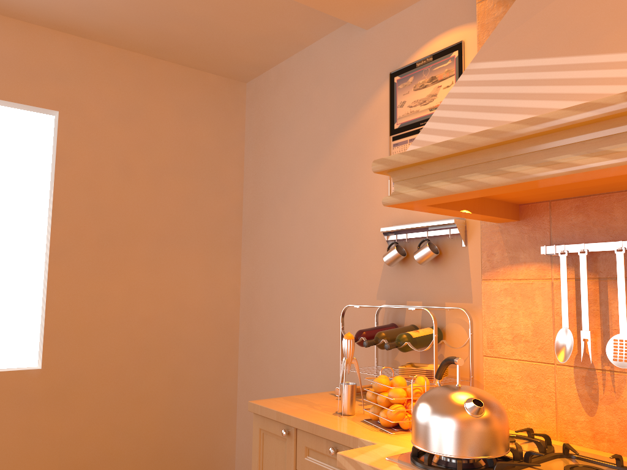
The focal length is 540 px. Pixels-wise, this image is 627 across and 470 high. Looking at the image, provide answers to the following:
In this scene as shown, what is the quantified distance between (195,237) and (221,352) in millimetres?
737

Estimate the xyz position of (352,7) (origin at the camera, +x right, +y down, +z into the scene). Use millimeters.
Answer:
(177, -1037, 2475)

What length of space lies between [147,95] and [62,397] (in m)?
1.75

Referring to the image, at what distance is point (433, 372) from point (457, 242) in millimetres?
528

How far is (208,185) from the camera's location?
3.42 meters

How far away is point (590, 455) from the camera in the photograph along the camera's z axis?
1447 millimetres

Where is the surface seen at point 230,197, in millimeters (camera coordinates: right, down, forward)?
(-536, -239, 3508)

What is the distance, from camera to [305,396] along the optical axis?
2.25 meters

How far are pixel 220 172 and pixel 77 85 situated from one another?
0.96 meters

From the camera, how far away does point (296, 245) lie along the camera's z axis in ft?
9.95

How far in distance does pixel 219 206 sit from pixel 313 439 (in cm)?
195

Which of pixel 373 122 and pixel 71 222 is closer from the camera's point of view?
pixel 373 122

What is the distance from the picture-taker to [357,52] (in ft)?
8.95

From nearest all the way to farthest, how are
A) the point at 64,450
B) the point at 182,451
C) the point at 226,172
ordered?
the point at 64,450
the point at 182,451
the point at 226,172

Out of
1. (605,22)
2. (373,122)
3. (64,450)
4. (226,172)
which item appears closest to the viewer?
(605,22)

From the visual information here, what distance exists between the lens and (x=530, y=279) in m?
1.72

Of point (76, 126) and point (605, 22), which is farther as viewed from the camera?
point (76, 126)

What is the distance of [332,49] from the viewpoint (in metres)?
2.90

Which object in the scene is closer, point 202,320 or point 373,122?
point 373,122

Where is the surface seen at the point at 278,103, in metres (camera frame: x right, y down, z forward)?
(-0.21, -0.80, 3.30)

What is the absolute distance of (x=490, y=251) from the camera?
1843 millimetres

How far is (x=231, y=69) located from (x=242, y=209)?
889mm

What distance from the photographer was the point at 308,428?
5.93 ft
